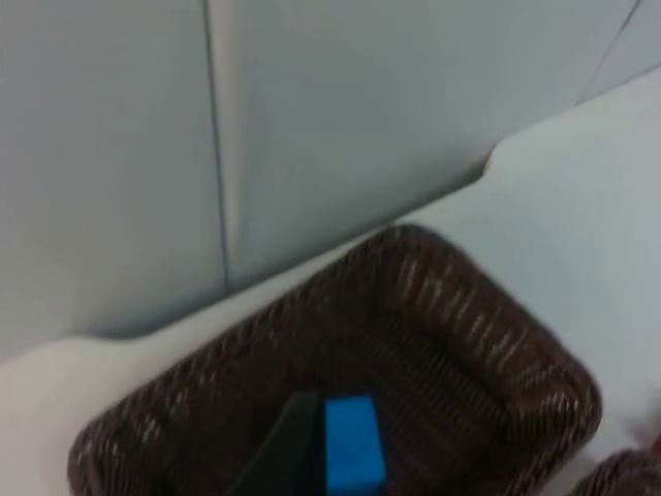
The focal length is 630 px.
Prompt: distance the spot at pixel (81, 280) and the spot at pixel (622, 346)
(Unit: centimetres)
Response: Just about 40.6 cm.

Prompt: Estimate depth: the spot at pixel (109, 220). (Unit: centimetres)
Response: Maybe 37.5 cm.

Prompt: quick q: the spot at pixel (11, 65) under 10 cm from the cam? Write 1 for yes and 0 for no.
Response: 0

